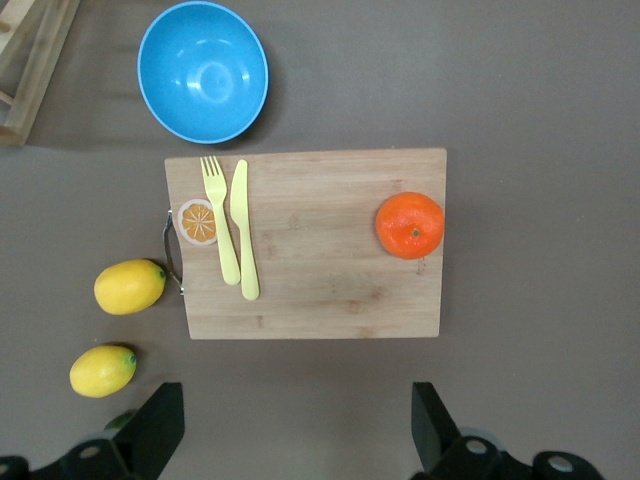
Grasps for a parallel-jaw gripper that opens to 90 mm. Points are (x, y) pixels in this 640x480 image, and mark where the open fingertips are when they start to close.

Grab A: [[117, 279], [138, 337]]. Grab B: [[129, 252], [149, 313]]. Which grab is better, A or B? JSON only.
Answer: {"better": "B", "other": "finger_hits_object"}

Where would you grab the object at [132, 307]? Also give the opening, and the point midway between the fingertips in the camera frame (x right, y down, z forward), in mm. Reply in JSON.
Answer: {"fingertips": [[110, 255], [156, 310]], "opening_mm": 88, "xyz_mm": [-236, 49, 482]}

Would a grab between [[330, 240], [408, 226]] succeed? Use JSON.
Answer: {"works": false, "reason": "finger_hits_object"}

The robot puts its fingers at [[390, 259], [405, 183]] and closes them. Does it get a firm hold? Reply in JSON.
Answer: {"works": true}

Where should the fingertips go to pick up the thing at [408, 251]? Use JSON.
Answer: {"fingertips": [[377, 248], [441, 197]]}

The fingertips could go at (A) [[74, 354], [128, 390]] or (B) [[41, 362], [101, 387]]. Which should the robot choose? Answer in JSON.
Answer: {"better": "A", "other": "finger_hits_object"}

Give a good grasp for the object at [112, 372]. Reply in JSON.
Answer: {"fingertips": [[81, 344], [132, 387]]}

